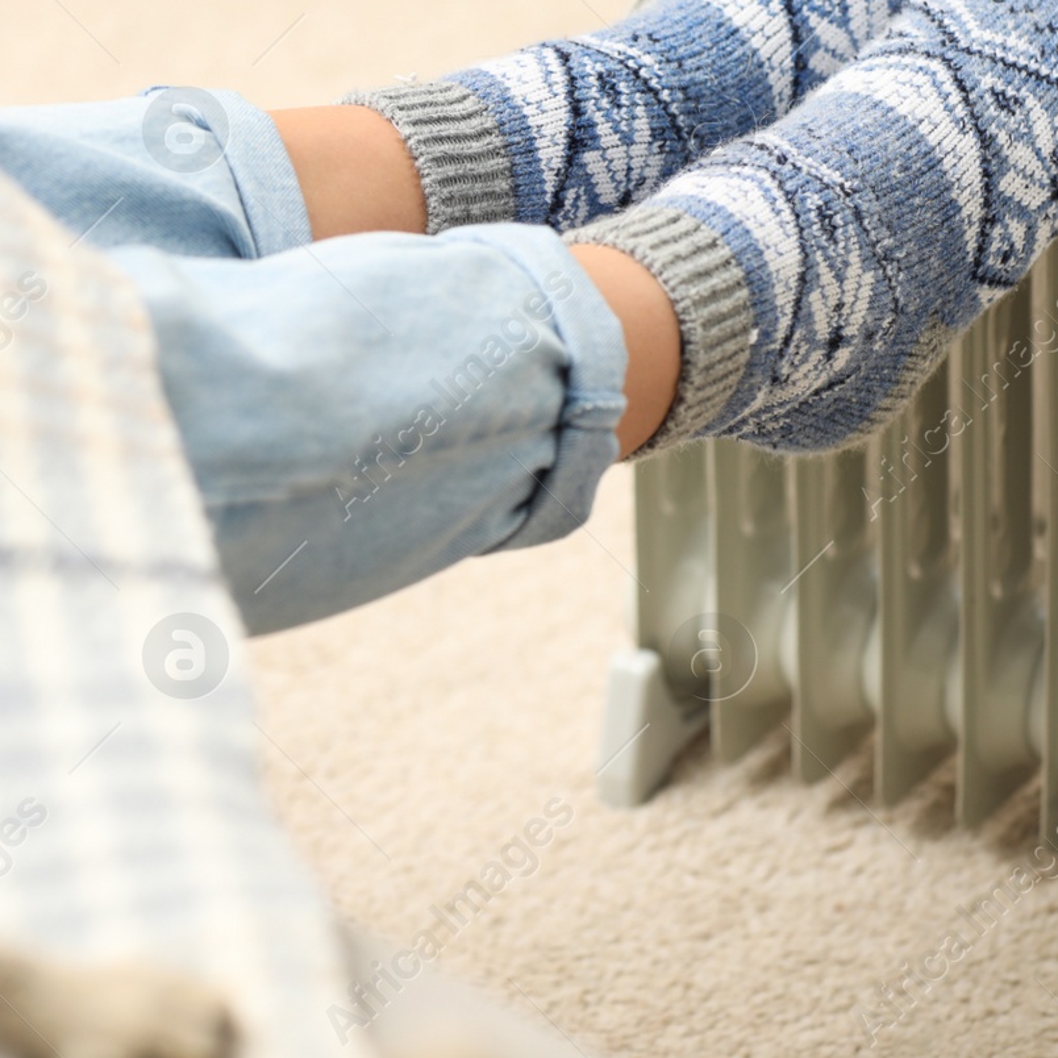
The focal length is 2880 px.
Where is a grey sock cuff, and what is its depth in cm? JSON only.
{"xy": [695, 305], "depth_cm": 91.5}
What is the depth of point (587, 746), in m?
1.313
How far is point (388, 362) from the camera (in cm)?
84.8
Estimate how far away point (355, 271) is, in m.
0.865
